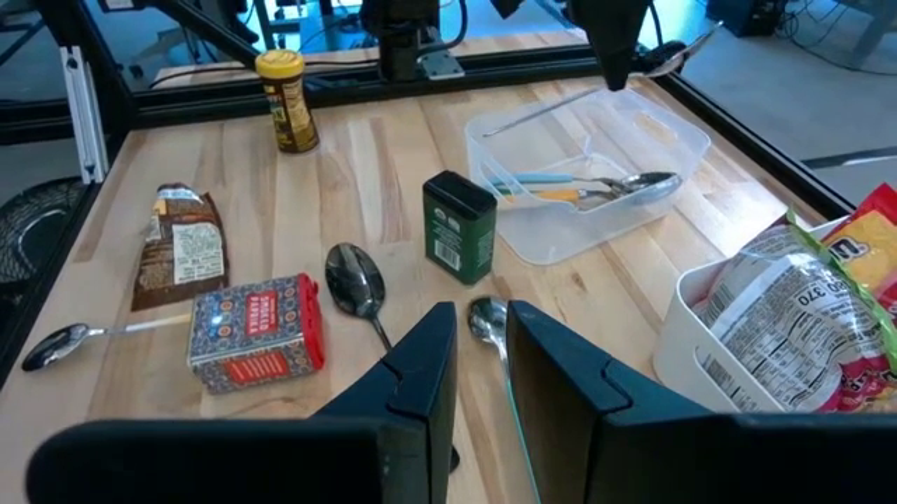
forward distance from the fingertips along the gripper's pointing direction to the green tin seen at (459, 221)	235 millimeters
